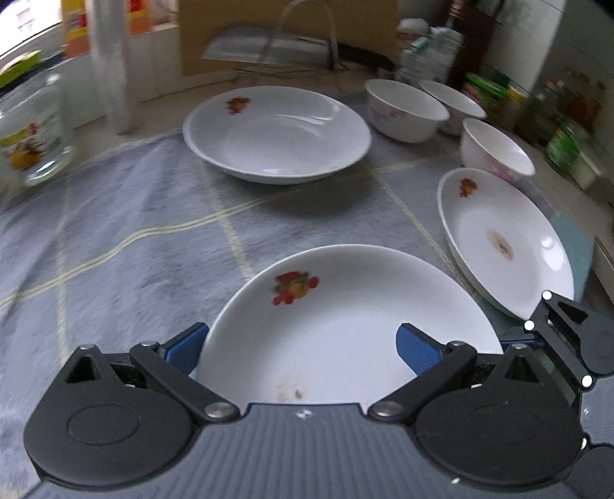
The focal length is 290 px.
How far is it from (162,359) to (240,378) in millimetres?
68

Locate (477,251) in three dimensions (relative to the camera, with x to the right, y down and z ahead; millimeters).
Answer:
(159, -4, 229)

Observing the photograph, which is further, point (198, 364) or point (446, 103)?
point (446, 103)

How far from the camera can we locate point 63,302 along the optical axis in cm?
15.4

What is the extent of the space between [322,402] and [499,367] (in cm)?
10.7

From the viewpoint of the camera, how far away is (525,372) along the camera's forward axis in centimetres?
6.6

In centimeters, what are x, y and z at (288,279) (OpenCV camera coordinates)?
(-1.0, 1.4, 16.8)

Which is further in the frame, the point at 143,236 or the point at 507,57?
the point at 507,57

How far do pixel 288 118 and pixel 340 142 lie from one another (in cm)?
7.8

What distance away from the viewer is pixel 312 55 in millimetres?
316

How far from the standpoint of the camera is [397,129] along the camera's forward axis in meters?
0.30

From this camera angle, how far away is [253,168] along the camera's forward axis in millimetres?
252

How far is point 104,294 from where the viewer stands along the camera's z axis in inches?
6.46

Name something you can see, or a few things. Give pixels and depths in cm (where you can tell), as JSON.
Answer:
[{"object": "knife", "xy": [291, 50], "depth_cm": 30.0}, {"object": "glass jar", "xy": [30, 134]}, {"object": "grey towel", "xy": [114, 230], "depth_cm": 19.4}]

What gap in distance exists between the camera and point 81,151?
252 millimetres

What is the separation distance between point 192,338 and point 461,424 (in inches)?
4.32

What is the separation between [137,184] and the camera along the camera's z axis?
0.22 m
